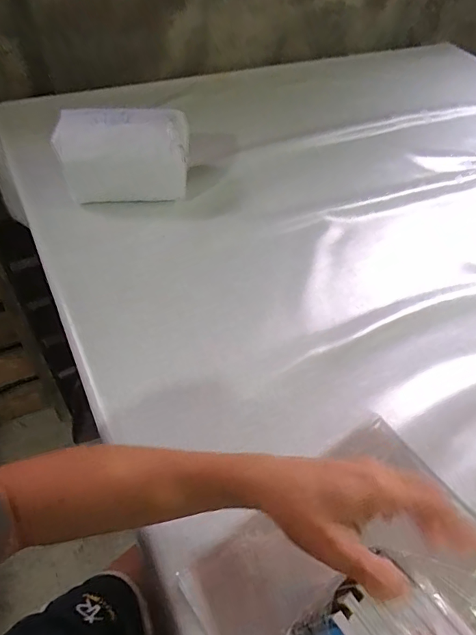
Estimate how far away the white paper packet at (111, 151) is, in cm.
65.8
